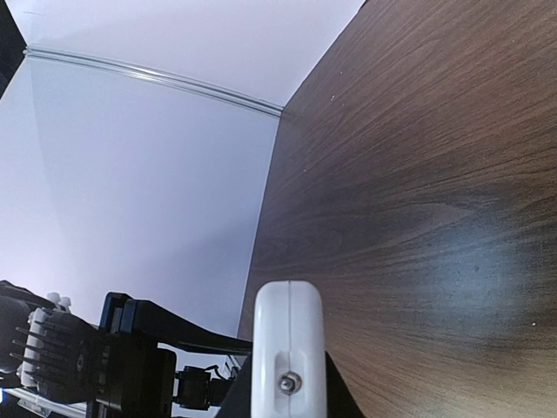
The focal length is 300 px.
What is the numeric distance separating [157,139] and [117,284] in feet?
1.350

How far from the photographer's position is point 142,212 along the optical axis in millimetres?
724

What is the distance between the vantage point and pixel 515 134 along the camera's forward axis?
5.94 inches

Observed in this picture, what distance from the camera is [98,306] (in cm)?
63.8

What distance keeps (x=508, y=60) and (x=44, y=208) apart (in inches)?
37.61

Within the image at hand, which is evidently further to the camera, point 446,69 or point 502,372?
point 446,69

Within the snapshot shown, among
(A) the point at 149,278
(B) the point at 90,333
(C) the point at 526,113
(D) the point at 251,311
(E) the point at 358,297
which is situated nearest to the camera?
(B) the point at 90,333

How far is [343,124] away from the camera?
0.422 m

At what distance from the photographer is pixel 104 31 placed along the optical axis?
616 millimetres

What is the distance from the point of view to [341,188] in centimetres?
38.1

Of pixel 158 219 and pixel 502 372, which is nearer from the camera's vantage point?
pixel 502 372

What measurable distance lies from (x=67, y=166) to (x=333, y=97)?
72.0cm

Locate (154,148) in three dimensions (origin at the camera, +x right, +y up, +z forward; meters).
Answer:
(-0.359, 0.165, 0.765)

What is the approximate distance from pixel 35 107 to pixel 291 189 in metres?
0.828

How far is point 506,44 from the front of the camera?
0.159m

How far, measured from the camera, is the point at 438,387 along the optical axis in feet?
0.519

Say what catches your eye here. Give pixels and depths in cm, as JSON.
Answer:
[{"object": "remote end-on", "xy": [287, 340], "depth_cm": 6.3}]

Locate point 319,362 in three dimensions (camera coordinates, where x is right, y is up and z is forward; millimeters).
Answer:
(9, -36, 61)
